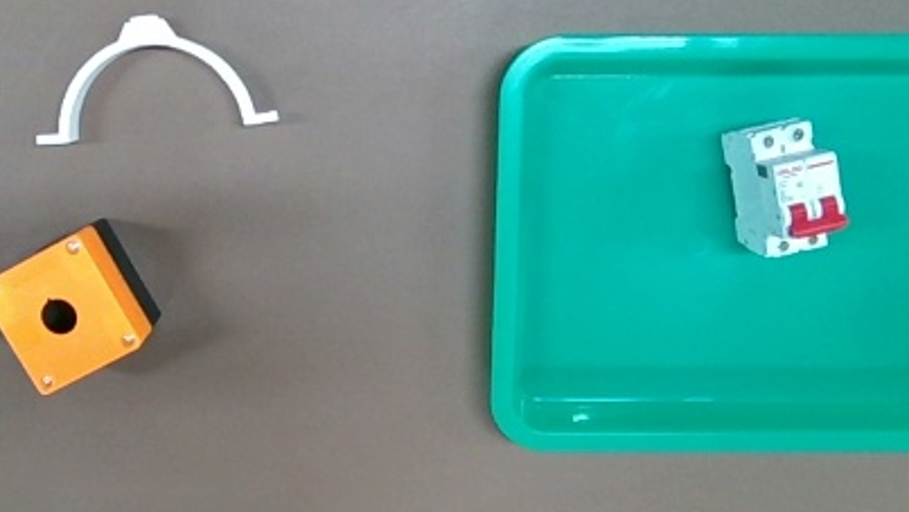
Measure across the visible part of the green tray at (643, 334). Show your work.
Real size ≈ 26.3 cm
Opposite edges: (766, 37), (766, 449)
Size in the image = 449 − 37 = 412 px
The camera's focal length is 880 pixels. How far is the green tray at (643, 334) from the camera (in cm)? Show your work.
Distance from the camera = focal length × real size ÷ size in the image = 880 × 26.3 ÷ 412 = 56.2 cm
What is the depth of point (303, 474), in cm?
60.5
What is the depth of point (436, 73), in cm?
54.9
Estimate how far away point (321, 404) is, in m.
0.59
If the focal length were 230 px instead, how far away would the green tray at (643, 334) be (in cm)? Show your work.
Distance from the camera = focal length × real size ÷ size in the image = 230 × 26.3 ÷ 412 = 14.7 cm
